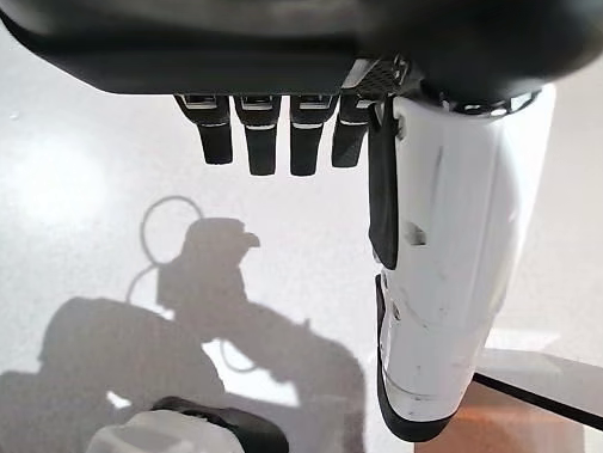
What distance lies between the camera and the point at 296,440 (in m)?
0.561

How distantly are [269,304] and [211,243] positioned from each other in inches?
5.10

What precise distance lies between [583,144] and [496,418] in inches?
25.39

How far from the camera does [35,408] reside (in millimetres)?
477

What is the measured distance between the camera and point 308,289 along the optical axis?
0.630m

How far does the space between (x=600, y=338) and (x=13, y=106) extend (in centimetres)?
108.0

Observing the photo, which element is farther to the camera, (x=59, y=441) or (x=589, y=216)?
(x=589, y=216)

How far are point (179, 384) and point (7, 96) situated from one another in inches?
20.00

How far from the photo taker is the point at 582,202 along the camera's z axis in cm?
84.2

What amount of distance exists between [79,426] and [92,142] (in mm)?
396

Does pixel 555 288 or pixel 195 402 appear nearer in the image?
pixel 195 402

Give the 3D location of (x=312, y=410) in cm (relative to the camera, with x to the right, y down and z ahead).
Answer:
(1.5, 26.1, 57.8)

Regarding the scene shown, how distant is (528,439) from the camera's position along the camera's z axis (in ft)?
2.157

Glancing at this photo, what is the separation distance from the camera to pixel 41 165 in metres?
0.561

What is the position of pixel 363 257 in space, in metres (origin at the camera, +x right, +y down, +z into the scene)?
(0.106, 0.052, 0.675)

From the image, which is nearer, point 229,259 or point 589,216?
point 229,259

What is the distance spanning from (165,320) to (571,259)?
0.761 meters

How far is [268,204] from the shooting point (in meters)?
0.654

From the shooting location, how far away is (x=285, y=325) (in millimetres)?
602

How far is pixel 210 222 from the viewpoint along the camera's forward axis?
615mm

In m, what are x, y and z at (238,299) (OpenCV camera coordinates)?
(-0.096, 0.109, 0.593)
